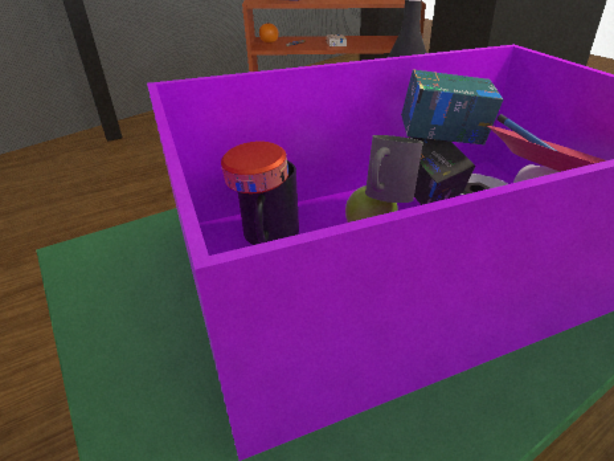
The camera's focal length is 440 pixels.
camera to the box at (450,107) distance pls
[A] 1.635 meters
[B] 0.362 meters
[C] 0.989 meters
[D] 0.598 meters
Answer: [D] 0.598 meters
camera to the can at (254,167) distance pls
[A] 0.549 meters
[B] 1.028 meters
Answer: [A] 0.549 meters
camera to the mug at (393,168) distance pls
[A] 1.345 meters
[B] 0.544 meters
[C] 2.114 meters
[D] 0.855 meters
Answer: [B] 0.544 meters
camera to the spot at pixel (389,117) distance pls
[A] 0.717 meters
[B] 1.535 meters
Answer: [A] 0.717 meters
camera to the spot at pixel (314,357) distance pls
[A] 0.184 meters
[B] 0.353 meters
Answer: [B] 0.353 meters
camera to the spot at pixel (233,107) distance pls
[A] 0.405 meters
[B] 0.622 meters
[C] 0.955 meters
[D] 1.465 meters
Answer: [B] 0.622 meters
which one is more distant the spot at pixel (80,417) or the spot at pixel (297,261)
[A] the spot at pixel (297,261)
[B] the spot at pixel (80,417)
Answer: [B] the spot at pixel (80,417)
